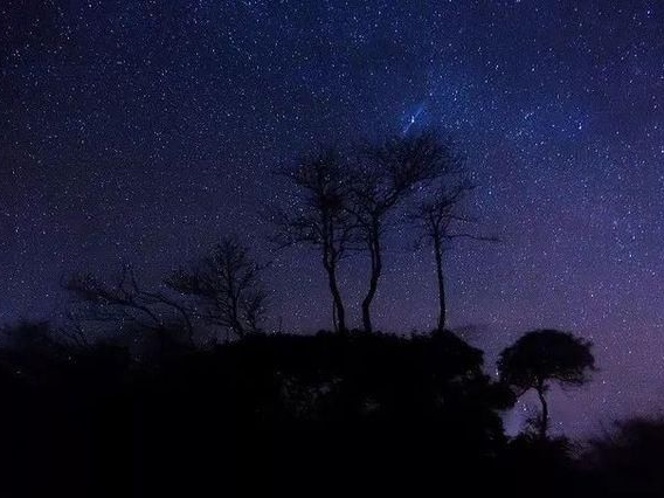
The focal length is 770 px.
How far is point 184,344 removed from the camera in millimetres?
20150

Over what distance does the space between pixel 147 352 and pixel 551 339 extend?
13.1m

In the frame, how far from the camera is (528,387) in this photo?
82.9 ft

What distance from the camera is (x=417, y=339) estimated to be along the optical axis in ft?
58.2

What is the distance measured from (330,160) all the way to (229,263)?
5.49m

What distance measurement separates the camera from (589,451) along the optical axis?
76.8ft

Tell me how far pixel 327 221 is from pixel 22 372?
354 inches

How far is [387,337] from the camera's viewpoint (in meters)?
17.7

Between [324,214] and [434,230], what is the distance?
337cm

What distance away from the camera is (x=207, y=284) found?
24.7 meters

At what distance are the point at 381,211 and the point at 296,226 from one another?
248 centimetres

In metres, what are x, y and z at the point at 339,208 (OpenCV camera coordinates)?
(0.22, -1.15, 21.70)

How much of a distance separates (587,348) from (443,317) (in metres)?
7.78

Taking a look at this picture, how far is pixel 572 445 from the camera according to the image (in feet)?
63.9

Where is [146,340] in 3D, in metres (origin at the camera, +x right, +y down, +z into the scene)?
(-5.39, 2.67, 22.40)

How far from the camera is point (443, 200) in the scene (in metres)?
22.4

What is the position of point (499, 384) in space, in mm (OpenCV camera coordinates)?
(3889, 3129, 17655)

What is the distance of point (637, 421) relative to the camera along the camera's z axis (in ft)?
83.6
